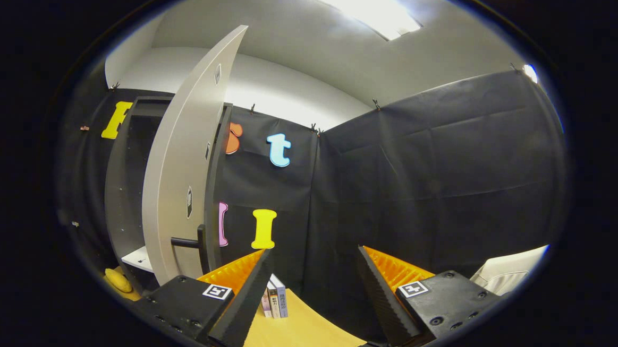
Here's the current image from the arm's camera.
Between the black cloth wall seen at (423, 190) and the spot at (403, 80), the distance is 1594 mm.
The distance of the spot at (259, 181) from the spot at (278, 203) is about 178 mm.
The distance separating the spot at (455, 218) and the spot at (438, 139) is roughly 350 mm.
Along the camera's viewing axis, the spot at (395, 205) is 614 mm out.
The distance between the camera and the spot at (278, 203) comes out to 942 mm.
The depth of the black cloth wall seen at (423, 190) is 530 mm.
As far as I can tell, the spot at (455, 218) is 400 mm from the camera.
